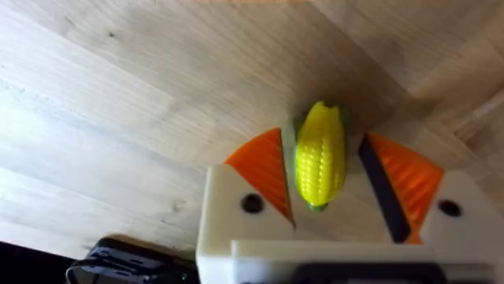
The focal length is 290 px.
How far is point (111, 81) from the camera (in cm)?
17.8
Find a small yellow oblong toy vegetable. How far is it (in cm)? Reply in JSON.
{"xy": [320, 134], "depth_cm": 17.5}
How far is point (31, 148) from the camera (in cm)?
21.1
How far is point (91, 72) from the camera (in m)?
0.174
